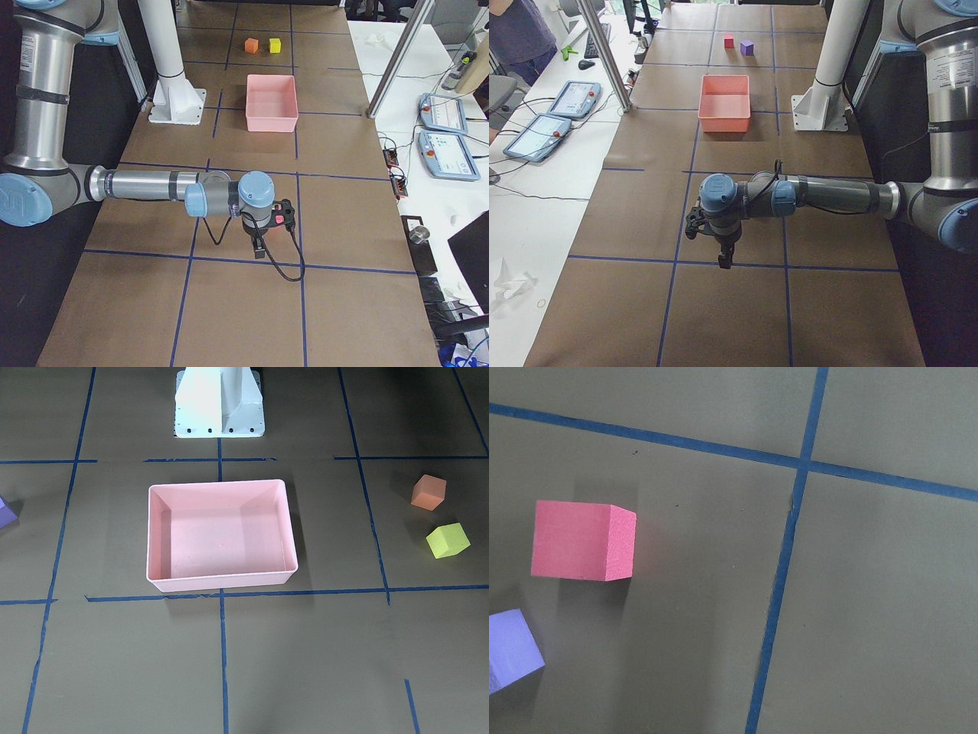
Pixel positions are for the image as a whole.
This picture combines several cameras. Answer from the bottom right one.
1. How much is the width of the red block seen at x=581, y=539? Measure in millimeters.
82 mm
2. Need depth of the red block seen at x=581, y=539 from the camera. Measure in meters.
0.277 m
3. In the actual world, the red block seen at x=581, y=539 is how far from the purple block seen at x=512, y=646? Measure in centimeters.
12.6 cm
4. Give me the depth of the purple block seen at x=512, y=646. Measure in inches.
12.2 in
